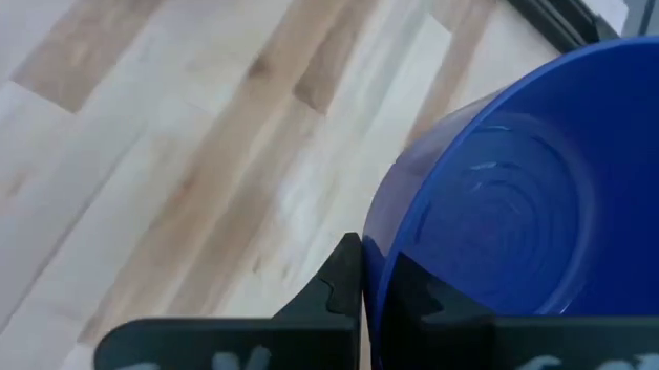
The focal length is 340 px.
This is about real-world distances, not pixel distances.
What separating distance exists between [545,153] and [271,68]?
0.256 meters

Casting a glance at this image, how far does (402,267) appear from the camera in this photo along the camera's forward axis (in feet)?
0.263

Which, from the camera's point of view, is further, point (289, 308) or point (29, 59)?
point (29, 59)

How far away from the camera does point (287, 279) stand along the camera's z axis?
0.309 m

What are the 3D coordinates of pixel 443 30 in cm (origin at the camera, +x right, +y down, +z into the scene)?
(13.6, -18.5, 40.7)

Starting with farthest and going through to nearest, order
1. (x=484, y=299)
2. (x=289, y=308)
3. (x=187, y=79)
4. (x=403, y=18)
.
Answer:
(x=403, y=18), (x=187, y=79), (x=484, y=299), (x=289, y=308)

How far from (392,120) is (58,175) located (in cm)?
30.0

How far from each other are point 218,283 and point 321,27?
0.263 metres

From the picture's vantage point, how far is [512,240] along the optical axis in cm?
13.1

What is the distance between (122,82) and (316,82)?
168mm

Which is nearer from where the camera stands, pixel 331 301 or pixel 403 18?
pixel 331 301

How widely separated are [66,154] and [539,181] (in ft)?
0.995

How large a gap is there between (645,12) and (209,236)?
0.785 m

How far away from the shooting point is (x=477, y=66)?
423 mm

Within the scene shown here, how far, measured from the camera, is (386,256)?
78 mm

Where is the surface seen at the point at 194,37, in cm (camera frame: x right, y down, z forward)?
(-11.7, -12.9, 29.6)

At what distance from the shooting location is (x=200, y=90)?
29.4cm

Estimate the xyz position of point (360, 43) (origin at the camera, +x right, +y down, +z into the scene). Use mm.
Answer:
(33, -150, 360)

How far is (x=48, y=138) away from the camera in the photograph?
9.80 inches

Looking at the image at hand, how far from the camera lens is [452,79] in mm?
406

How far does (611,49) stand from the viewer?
9.2 centimetres

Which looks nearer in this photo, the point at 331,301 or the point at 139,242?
the point at 331,301

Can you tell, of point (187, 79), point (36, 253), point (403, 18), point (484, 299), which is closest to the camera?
point (484, 299)
